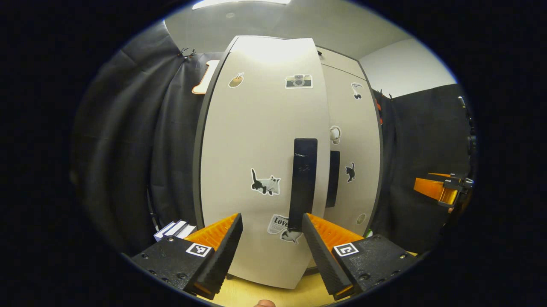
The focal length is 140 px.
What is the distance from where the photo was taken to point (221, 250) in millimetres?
71

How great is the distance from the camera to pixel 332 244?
0.079 m

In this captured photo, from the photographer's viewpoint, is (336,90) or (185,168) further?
(185,168)

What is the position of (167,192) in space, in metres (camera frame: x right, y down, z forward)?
(-0.546, 0.216, 0.529)

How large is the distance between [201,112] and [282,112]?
0.187m

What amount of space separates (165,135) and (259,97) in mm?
602

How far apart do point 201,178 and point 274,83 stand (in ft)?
0.860

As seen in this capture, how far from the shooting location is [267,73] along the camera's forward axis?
0.239 metres

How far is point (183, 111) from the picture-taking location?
58.1 centimetres

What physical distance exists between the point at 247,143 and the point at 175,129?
0.585m

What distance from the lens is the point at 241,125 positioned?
0.784 ft

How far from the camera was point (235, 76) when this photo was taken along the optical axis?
255 millimetres

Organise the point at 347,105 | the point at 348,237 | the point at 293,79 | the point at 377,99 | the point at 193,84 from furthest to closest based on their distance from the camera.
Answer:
the point at 377,99
the point at 193,84
the point at 347,105
the point at 293,79
the point at 348,237

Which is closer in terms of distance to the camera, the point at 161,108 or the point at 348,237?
the point at 348,237

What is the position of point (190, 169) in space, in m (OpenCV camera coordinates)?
(-0.414, 0.081, 0.600)

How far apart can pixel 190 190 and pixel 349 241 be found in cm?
72.1

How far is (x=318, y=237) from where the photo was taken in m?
0.093

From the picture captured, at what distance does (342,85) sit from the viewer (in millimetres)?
338

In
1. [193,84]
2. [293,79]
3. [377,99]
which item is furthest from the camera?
[377,99]

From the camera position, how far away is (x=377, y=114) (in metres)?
0.333

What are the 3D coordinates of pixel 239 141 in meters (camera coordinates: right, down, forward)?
(-0.059, -0.029, 0.237)

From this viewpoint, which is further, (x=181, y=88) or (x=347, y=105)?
(x=181, y=88)

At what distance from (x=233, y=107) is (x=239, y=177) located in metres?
0.153
